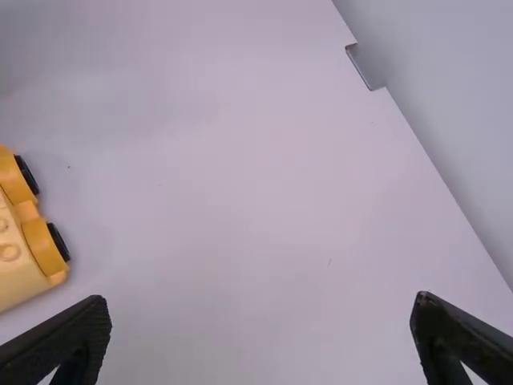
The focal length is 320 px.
> Relative to the TCP, is the black wheel @ column 26, row 172 off to the right?
no
> How far forward until the jaws are level with the black wheel @ column 26, row 172? I need it in m.
0.108 meters
